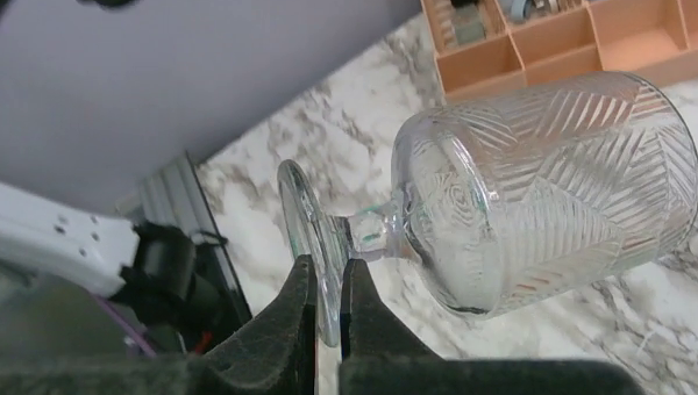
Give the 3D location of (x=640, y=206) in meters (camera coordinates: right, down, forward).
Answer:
(0.083, 0.002, 0.141)

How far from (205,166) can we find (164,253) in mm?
279

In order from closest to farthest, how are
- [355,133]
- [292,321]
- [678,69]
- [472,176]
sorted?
[292,321] → [472,176] → [678,69] → [355,133]

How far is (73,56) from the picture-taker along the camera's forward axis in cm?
62.7

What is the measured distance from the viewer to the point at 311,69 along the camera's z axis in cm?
78.9

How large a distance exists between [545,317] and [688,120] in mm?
254

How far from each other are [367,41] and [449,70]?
0.278 m

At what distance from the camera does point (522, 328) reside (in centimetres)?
45.3

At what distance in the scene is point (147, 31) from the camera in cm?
64.7

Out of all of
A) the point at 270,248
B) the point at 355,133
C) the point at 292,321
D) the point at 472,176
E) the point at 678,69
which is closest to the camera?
the point at 292,321

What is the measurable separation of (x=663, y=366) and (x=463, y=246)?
358mm

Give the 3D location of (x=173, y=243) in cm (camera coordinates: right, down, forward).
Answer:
(-17.6, 4.6, 50.9)

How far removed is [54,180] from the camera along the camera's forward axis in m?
0.722

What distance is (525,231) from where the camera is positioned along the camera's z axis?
133 millimetres

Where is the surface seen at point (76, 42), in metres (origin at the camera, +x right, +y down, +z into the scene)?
(-0.332, -0.189, 0.618)

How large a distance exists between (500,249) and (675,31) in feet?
1.702

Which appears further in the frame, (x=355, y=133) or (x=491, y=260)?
(x=355, y=133)

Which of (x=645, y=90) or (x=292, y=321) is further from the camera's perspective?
(x=645, y=90)

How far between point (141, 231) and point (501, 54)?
421 millimetres

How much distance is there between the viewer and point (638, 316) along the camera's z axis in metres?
0.421

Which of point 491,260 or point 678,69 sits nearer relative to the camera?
point 491,260

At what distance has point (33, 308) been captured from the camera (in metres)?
0.720

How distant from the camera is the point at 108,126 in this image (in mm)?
707
